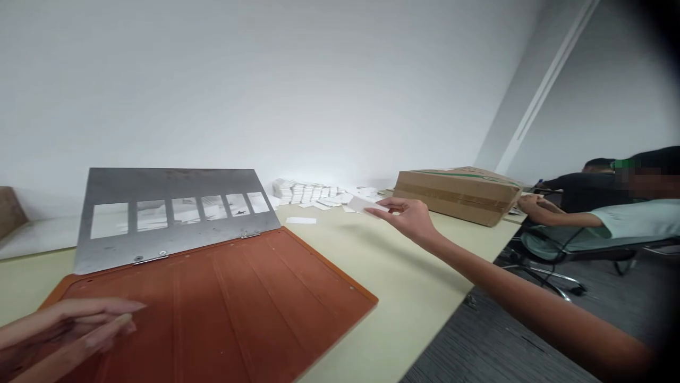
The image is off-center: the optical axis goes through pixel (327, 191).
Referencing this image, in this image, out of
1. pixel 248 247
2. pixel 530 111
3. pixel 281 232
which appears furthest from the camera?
pixel 530 111

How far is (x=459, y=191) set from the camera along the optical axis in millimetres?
599

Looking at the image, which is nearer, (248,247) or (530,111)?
(248,247)

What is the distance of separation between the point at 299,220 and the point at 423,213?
0.315 metres

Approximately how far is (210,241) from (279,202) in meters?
0.294

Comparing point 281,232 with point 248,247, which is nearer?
point 248,247

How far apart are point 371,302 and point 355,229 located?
0.744ft

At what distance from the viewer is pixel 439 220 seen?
674mm

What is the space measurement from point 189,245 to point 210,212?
0.135m

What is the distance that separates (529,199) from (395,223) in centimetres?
116.2

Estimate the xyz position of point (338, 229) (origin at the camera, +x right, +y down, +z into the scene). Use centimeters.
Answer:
(3.0, 13.2, 44.0)

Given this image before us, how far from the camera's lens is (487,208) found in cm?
55.2

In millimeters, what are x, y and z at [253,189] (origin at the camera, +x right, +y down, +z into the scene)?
(-187, -6, 428)

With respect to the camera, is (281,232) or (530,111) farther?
(530,111)

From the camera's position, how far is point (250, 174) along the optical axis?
1.485 ft

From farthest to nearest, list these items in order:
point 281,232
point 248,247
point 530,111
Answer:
point 530,111, point 281,232, point 248,247

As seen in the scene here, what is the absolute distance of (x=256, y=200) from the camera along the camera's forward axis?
0.542 metres

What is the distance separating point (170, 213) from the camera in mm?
315

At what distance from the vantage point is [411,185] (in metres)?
0.716

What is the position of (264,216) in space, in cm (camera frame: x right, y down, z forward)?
(-14.5, 7.9, 39.1)

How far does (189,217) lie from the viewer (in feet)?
1.296

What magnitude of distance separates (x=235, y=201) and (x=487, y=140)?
2376mm

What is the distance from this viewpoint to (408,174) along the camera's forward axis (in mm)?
715
